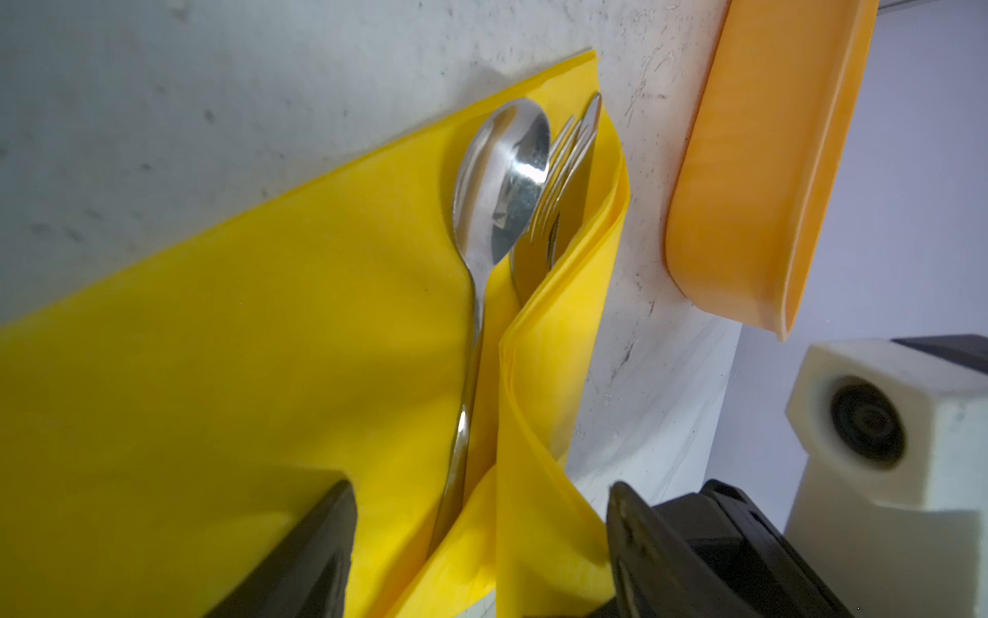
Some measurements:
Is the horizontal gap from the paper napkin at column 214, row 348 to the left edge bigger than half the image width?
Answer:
no
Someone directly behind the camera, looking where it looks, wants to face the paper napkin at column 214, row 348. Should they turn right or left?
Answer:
left
